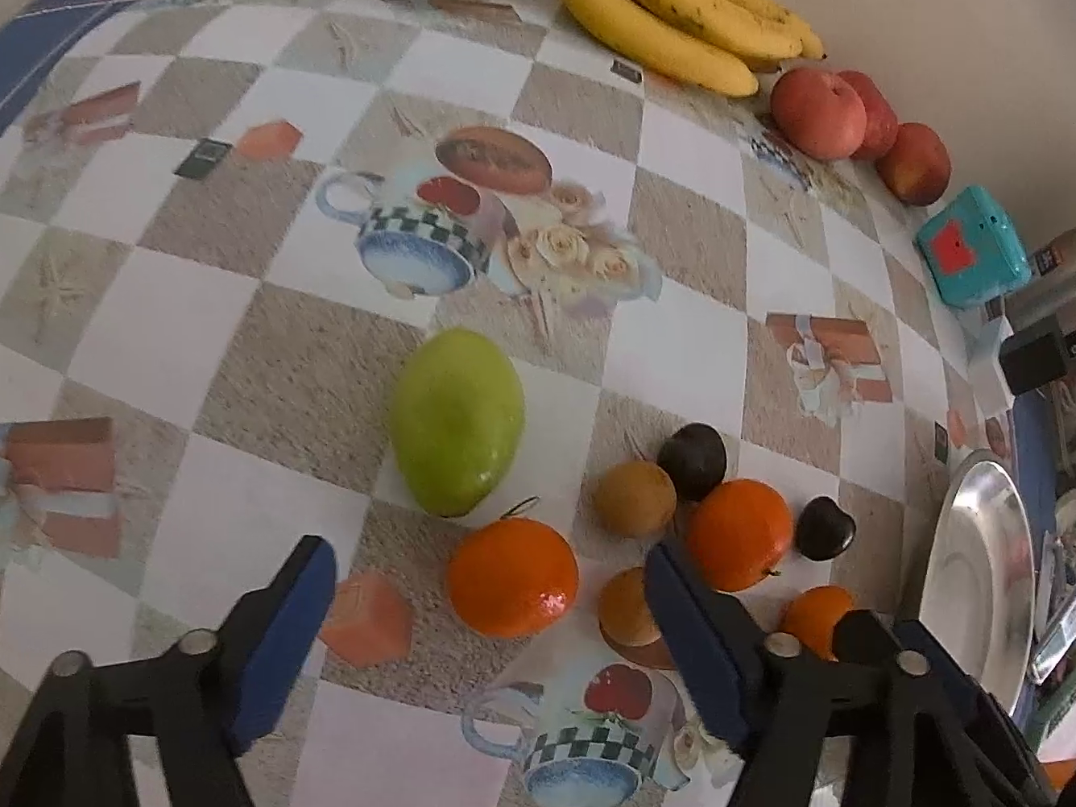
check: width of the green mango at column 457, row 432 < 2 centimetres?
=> no
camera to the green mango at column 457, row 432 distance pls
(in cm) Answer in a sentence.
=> In this image, the depth of the green mango at column 457, row 432 is roughly 12.9 centimetres.
